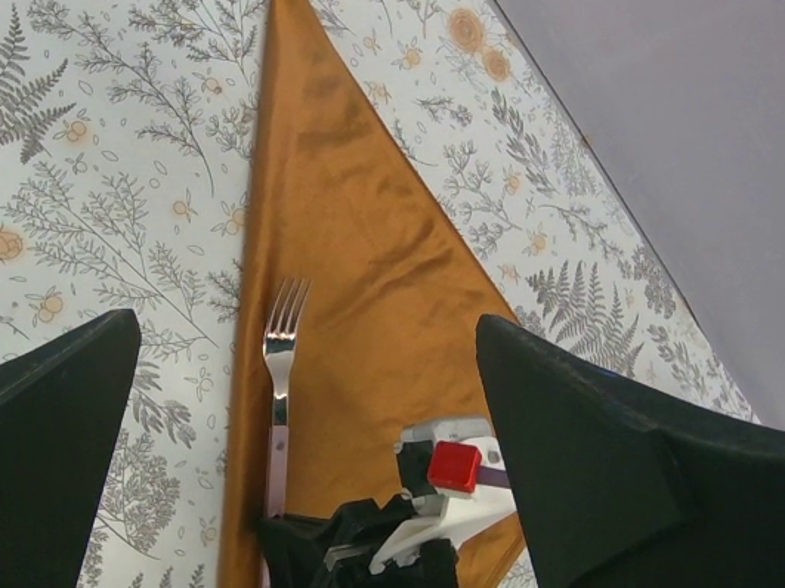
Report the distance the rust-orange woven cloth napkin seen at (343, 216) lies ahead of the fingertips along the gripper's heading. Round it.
Ignoring sideways offset, the rust-orange woven cloth napkin seen at (343, 216) is ahead of the fingertips along the tool axis by 22 cm.
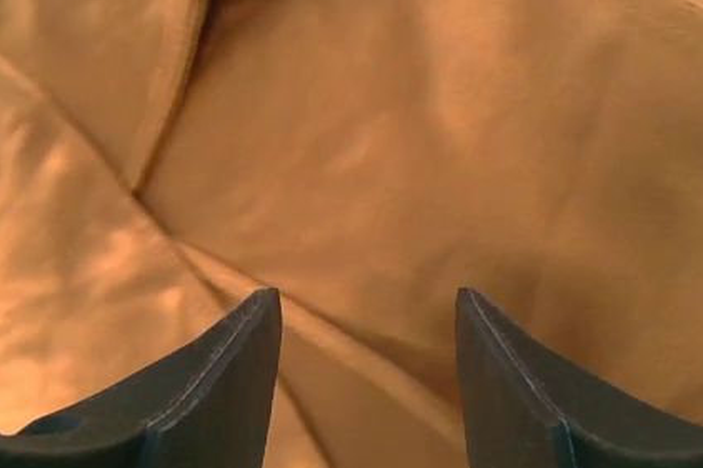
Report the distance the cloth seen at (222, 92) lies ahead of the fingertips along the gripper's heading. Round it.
Ignoring sideways offset, the cloth seen at (222, 92) is ahead of the fingertips along the tool axis by 9 cm.
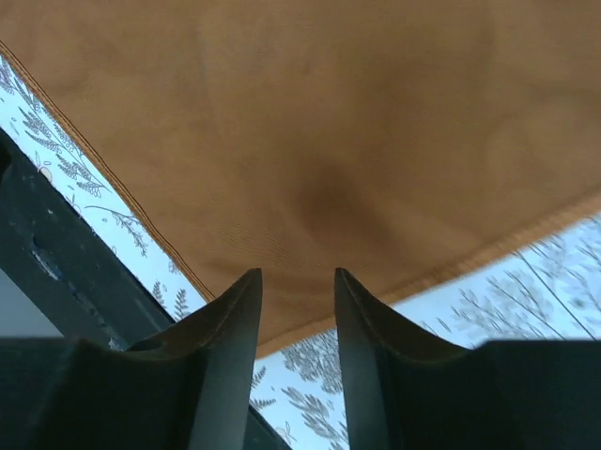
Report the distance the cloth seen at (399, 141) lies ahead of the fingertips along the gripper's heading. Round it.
Ignoring sideways offset, the cloth seen at (399, 141) is ahead of the fingertips along the tool axis by 4 cm.
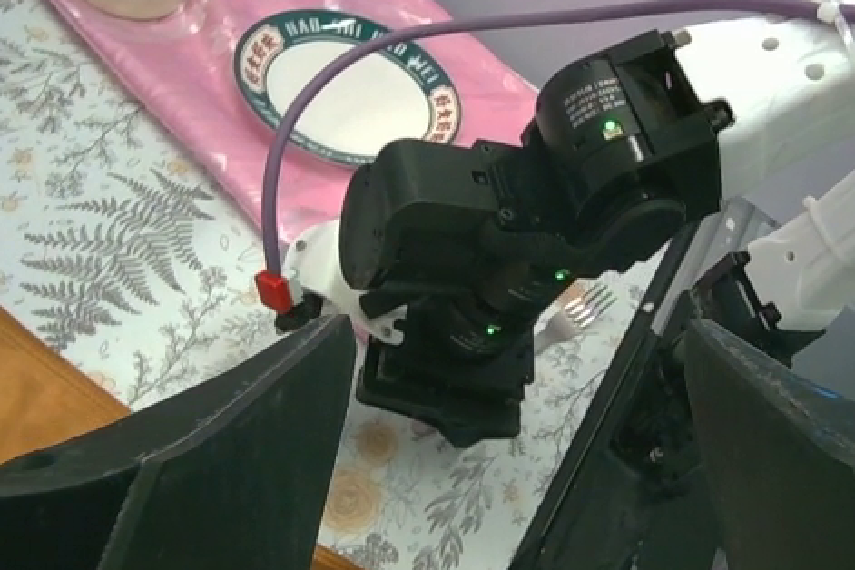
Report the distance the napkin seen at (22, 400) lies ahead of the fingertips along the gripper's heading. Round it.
Ignoring sideways offset, the napkin seen at (22, 400) is ahead of the fingertips along the tool axis by 10 cm.
